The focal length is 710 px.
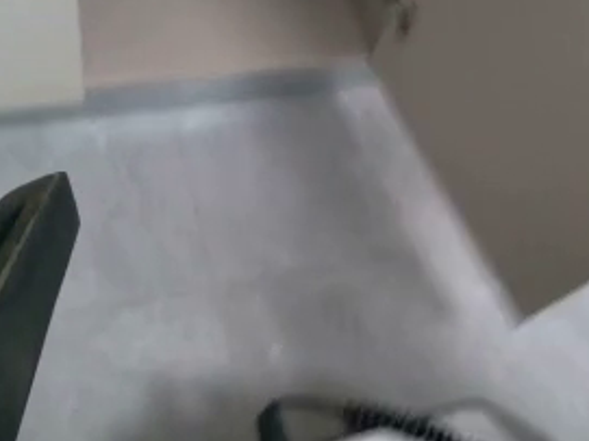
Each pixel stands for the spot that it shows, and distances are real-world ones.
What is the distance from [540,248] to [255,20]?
0.444 metres

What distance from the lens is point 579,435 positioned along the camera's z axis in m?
0.899

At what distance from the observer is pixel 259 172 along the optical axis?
3.134 feet

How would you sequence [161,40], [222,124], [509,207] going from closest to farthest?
1. [509,207]
2. [161,40]
3. [222,124]

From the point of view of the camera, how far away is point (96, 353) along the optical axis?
0.811m

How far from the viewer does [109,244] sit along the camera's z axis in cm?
86.8

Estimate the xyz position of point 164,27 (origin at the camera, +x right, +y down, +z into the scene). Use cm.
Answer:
(-15.6, -23.2, 85.1)

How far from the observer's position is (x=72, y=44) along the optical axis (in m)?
0.704

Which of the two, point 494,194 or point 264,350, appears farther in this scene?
point 264,350

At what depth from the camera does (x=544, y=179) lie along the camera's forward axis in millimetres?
656

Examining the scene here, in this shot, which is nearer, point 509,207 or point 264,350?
point 509,207

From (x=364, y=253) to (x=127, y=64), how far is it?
385mm

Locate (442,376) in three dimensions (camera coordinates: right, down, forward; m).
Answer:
(0.186, 0.197, 0.894)

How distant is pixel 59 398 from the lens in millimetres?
779

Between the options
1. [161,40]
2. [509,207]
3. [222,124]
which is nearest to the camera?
[509,207]

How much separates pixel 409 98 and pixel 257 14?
0.221 metres

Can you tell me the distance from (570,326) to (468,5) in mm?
492

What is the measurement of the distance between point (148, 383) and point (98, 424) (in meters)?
0.070

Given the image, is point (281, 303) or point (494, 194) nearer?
point (494, 194)

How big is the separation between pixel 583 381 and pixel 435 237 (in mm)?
270

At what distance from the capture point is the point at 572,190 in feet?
2.054

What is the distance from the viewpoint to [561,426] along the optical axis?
2.950ft

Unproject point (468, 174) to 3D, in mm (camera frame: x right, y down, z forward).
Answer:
(188, -49, 771)
